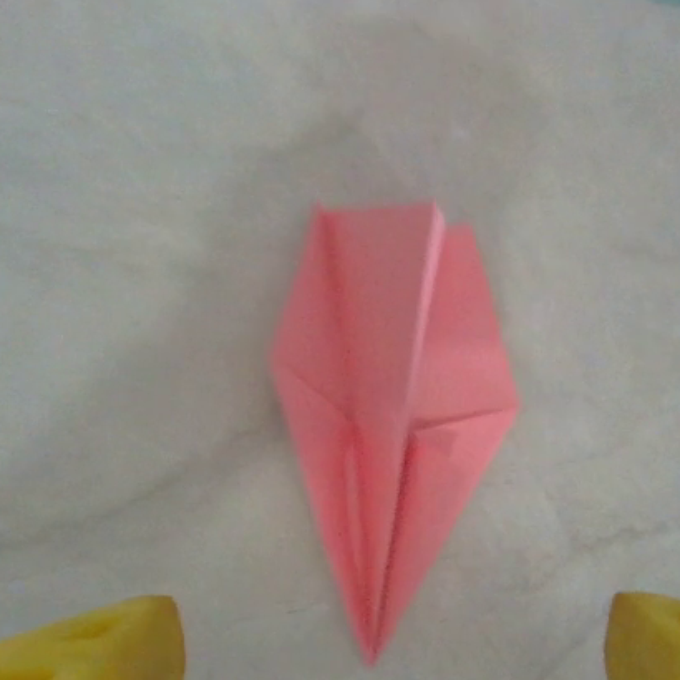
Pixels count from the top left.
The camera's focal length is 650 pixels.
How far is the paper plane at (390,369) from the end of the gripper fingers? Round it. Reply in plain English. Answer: Distance from the fingertips to the paper plane at (390,369): 19 cm.
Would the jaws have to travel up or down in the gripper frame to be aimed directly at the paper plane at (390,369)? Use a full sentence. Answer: You'd move down.
